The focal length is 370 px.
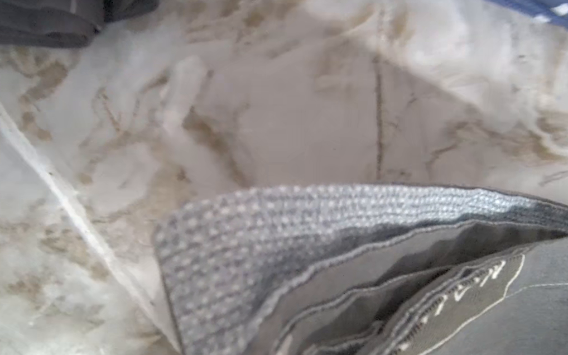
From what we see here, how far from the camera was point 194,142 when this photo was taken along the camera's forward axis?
16.1cm

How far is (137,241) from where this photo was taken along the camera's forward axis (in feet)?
0.52

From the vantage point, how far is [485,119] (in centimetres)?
20.2

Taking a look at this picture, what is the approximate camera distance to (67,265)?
0.15 metres

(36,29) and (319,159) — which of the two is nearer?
(36,29)

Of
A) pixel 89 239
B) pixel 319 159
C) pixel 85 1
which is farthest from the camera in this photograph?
pixel 319 159

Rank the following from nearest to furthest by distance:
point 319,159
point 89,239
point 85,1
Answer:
point 85,1 → point 89,239 → point 319,159

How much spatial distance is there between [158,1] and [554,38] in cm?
19.7

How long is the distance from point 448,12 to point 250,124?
108mm

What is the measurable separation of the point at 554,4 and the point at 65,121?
0.730 feet

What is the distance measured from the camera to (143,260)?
15.8cm

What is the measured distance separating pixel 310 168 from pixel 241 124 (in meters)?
0.04

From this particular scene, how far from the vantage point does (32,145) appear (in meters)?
0.14

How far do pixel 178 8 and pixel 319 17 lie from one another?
0.06 metres

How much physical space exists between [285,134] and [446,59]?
0.289 ft

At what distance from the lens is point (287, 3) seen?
0.553ft

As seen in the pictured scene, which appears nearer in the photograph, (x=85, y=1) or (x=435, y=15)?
(x=85, y=1)

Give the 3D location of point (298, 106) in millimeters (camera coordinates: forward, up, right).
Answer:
(173, 28, 7)

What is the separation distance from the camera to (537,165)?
0.21 metres

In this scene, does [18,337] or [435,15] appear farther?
[435,15]

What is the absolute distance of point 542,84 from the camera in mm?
210

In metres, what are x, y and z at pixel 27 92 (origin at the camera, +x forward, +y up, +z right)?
(0.144, 0.028, -0.095)

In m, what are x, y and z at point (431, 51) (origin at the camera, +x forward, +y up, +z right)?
(0.190, 0.054, 0.070)
